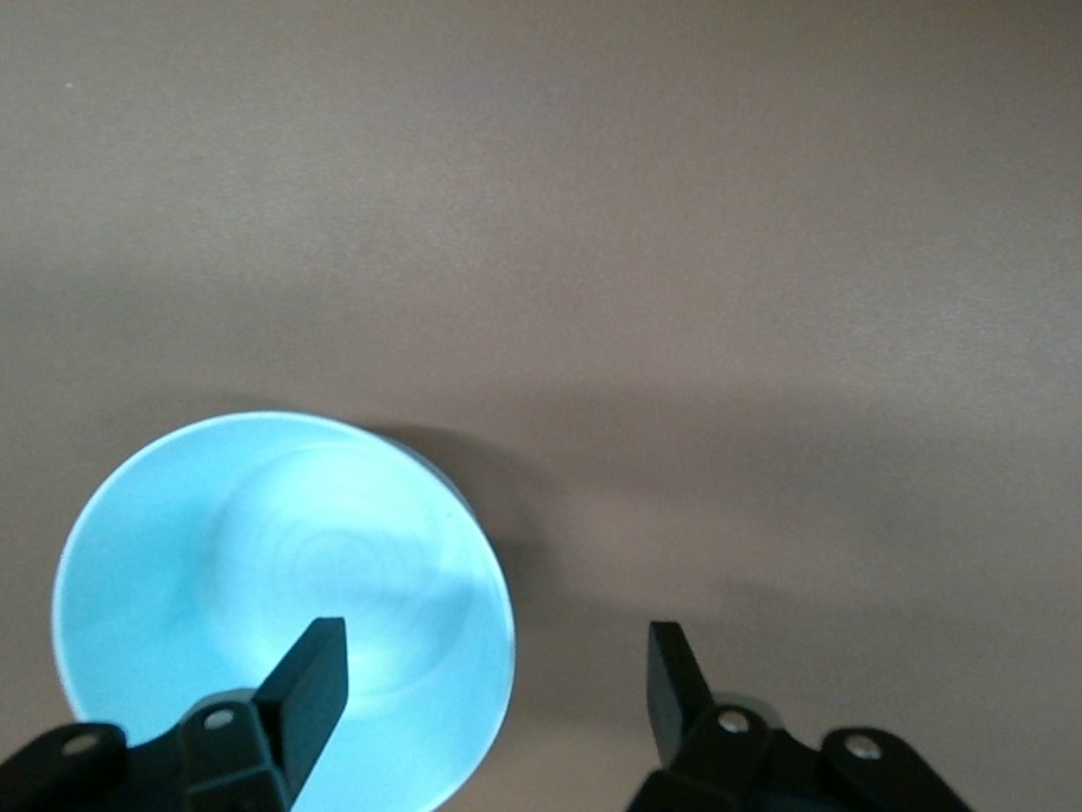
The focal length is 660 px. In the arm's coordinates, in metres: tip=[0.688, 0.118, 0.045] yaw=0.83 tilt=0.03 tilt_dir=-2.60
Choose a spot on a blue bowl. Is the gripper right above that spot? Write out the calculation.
Blue bowl: at (271, 594)
Spot straight below the gripper: (505, 631)
Gap right in the picture ≈ -0.077 m
Gap up in the picture ≈ -0.002 m
Picture right, in the arm's axes = (cos(yaw), sin(yaw)) = (cos(0.83), sin(0.83)) = (0.675, 0.738)
Picture up, in the arm's axes = (-sin(yaw), cos(yaw)) = (-0.738, 0.675)
Move = gap right * picture right + gap up * picture up = -0.077 * (0.675, 0.738) + (-0.002) * (-0.738, 0.675) = (-0.050, -0.058) m
Target = tip + move = (0.688, 0.118) + (-0.050, -0.058) = (0.638, 0.060) m
Length of the move = sqrt((-0.050)^2 + (-0.058)^2) = 0.077 m
Lined up (within 0.02 m)? 0.077 >= 0.02, so no
